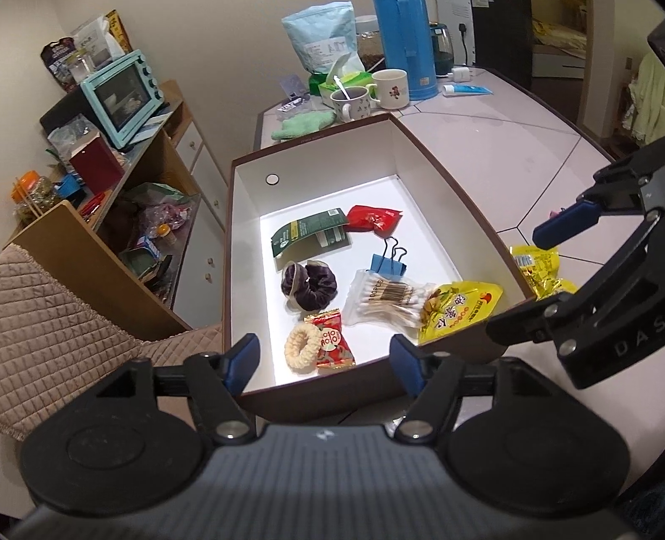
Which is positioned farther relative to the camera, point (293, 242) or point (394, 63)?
point (394, 63)

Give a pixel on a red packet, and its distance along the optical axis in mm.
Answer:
(373, 217), 418 mm

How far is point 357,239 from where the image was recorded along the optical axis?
427mm

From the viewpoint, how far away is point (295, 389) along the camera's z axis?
0.210 m

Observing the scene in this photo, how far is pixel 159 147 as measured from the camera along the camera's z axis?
0.982m

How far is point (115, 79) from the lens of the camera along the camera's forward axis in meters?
0.757

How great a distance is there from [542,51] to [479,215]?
11.154 feet

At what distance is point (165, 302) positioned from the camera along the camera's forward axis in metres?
0.839

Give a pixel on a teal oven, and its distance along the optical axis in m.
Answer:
[125, 95], 0.850 m

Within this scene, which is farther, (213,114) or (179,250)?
(213,114)

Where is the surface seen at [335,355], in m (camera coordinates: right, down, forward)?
(0.003, 0.088, 0.318)

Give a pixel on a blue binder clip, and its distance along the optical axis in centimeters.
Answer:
[388,266], 37.1 centimeters

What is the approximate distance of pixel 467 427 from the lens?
0.058 m

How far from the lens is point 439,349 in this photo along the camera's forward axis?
21.2 centimetres

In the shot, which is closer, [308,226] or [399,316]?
[399,316]

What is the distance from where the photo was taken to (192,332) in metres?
0.792

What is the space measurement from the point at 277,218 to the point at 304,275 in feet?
0.588

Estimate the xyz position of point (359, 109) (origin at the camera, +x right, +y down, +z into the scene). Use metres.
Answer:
(0.059, -0.344, 0.607)

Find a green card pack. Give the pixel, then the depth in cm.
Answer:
[308, 234], 39.8 cm

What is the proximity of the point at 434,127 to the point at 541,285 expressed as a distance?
41.5 centimetres

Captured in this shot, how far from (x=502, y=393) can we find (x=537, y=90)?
10.671ft

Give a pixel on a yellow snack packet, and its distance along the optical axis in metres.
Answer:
(457,308), 0.279 metres

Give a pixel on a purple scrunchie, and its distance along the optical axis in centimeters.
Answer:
(310, 284), 36.4 centimeters
